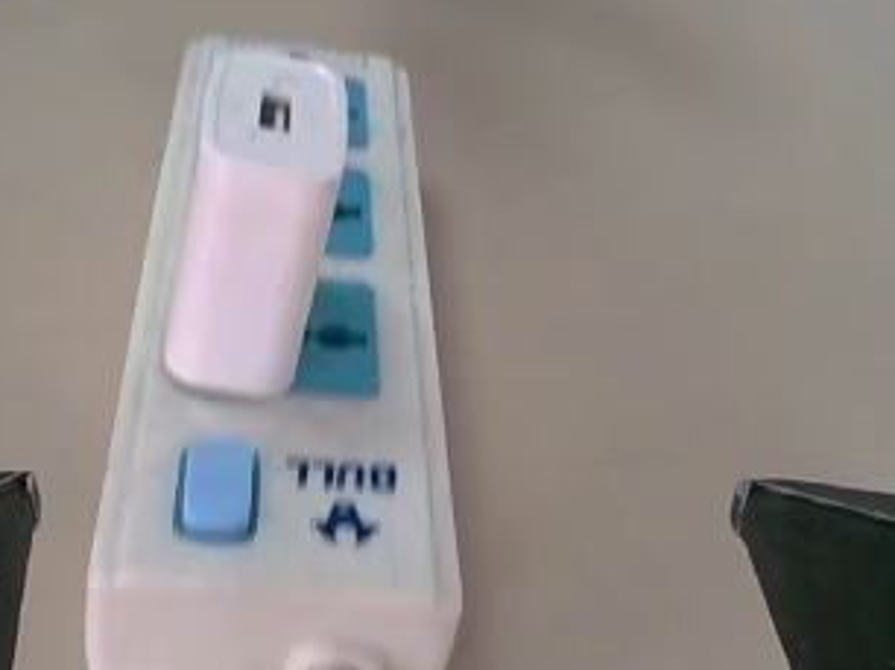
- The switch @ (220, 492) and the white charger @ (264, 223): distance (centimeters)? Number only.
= 4
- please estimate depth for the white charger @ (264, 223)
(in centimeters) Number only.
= 18
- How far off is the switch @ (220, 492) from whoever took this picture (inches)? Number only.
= 7
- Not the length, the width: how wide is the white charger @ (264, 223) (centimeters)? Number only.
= 2
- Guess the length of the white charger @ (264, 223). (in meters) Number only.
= 0.06
